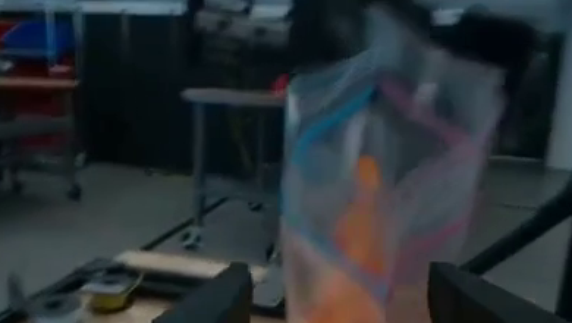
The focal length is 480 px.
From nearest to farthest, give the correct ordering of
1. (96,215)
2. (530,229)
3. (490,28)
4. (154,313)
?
(490,28) < (530,229) < (154,313) < (96,215)

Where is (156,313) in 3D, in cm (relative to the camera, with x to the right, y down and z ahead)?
(-18.8, 22.1, 68.0)

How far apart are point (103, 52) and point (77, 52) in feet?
0.840

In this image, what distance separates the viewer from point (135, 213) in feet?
11.916

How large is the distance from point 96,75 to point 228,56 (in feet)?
16.204

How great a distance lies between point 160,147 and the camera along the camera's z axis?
479.9cm

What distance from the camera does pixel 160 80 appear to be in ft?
15.484

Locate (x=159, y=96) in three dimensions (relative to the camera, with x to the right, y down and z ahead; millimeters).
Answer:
(-1231, -626, 4735)

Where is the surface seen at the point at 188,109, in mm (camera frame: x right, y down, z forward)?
(-943, -496, 4708)

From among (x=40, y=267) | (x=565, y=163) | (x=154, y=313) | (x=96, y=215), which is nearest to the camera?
(x=154, y=313)

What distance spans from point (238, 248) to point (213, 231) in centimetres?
37.2

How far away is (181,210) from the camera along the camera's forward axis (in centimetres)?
377.8

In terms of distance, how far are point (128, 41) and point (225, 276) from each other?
16.410 feet

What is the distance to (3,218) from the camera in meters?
3.340

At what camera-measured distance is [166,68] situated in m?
4.709

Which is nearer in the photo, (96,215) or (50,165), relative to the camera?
(96,215)

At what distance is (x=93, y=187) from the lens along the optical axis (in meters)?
4.385

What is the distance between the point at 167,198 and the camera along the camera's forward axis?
410.6 centimetres

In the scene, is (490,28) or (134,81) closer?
(490,28)

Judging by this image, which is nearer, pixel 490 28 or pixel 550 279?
pixel 490 28

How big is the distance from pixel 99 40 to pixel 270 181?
222.1cm

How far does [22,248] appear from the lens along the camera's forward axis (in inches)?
110.38

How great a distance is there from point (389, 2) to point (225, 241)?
9.727ft
